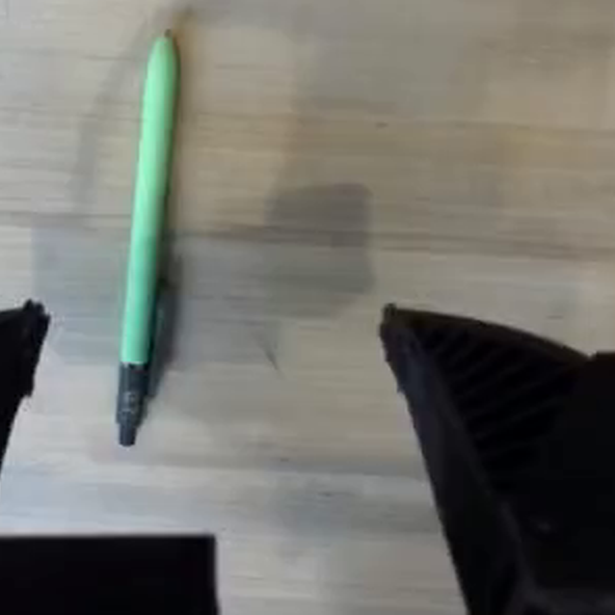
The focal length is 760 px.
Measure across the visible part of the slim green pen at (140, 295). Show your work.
Physical size ≈ 15.1 cm
Edges: (127, 445), (165, 34)
Apparent size = √((165 - 127)² + (445 - 34)²) = 413 px
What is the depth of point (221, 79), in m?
0.258
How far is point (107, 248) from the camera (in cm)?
27.6
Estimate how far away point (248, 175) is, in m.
0.266
